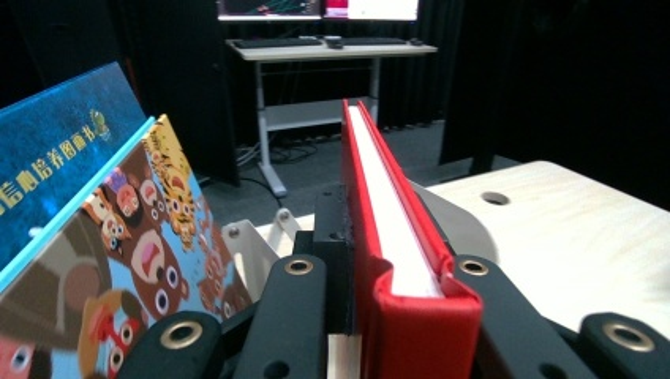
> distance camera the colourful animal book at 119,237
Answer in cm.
about 14.9 centimetres
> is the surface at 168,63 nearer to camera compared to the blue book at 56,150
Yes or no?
no
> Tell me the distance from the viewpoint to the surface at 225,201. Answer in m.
about 1.873 metres
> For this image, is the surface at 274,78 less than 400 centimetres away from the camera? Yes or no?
yes
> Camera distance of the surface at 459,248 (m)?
about 0.295 metres
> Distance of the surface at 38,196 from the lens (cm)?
about 12.1 centimetres
